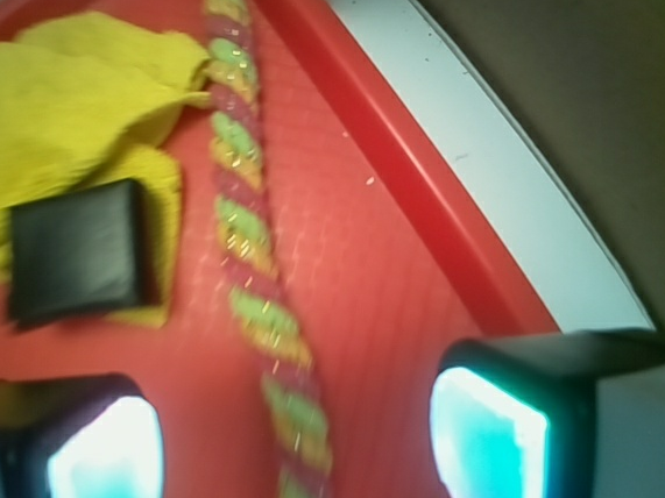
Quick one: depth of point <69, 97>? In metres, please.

0.127

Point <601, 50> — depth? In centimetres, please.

11.3

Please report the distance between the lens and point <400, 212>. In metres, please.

0.145

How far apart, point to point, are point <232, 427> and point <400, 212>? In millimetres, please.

98

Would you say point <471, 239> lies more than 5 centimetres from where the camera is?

yes

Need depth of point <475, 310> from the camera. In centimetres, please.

13.8

